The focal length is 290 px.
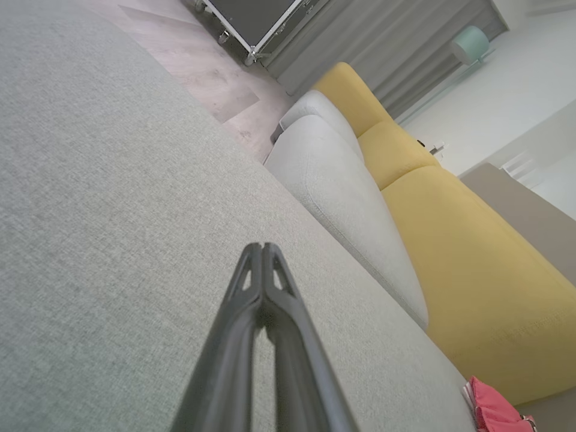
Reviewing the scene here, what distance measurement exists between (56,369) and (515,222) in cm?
165.4

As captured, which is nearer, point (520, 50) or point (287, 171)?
point (287, 171)

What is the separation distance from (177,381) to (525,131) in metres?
2.17

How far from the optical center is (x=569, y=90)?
5.647ft

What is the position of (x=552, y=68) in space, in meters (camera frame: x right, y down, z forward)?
(1.711, -0.960, 2.009)

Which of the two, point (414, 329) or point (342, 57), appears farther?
point (342, 57)

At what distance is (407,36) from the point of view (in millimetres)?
3139

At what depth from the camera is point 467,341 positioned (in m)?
0.78

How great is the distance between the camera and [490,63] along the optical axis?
2.78 meters

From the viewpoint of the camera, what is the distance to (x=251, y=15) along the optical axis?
7.191ft

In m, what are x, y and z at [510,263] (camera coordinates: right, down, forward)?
(0.624, 0.135, 0.863)

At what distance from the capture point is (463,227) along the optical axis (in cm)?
108.6

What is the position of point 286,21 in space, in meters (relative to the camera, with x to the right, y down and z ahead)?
(-0.014, -1.494, 2.295)

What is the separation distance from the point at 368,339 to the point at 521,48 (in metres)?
3.26

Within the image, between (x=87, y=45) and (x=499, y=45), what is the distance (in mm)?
3746

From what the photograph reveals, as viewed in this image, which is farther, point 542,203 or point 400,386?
point 542,203

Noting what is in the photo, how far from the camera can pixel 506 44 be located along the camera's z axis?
9.388 ft

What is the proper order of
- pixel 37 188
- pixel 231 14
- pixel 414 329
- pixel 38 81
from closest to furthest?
pixel 37 188
pixel 38 81
pixel 414 329
pixel 231 14

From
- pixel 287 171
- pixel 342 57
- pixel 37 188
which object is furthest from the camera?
pixel 342 57

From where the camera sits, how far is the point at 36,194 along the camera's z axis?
0.14 meters

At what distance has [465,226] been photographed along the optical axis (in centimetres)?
107.9

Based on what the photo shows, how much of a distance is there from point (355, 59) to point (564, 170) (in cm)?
225.3

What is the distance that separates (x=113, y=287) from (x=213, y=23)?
3009mm
